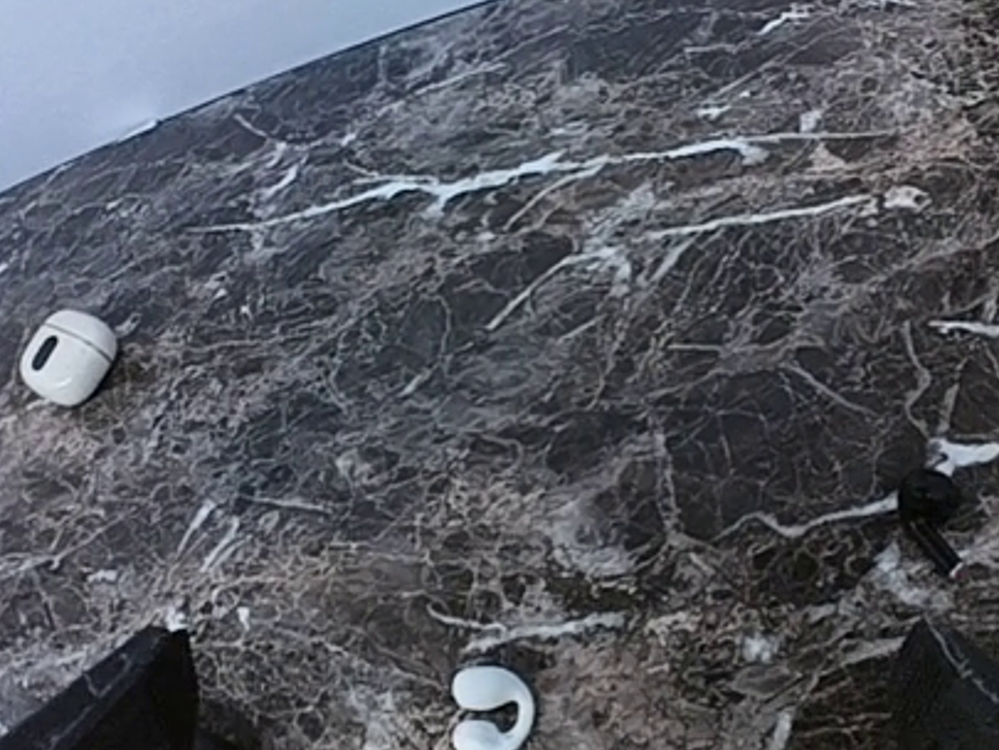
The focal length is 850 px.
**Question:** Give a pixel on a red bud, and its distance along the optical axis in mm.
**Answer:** There isn't a red bud in this view.

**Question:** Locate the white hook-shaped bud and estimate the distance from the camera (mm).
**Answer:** [494, 711], 215 millimeters

